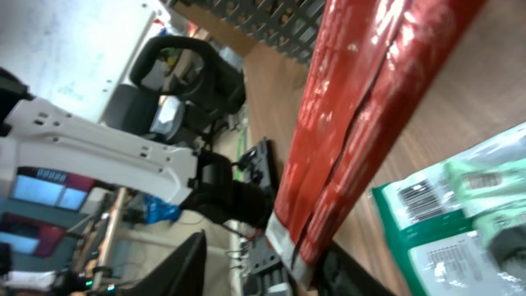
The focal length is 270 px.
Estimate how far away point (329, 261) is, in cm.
7.7
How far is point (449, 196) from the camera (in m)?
0.247
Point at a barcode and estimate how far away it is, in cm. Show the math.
Position in the image: (421, 201)
Edges: (412, 185), (429, 217)
Size in the image = sqrt((429 - 412)^2 + (217 - 185)^2) = 36 px
Physical size: about 3.4 cm
Distance from the camera = focal length * physical size / size in the image = 270 * 3.4 / 36 = 25.5 cm
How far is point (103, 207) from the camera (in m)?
1.601
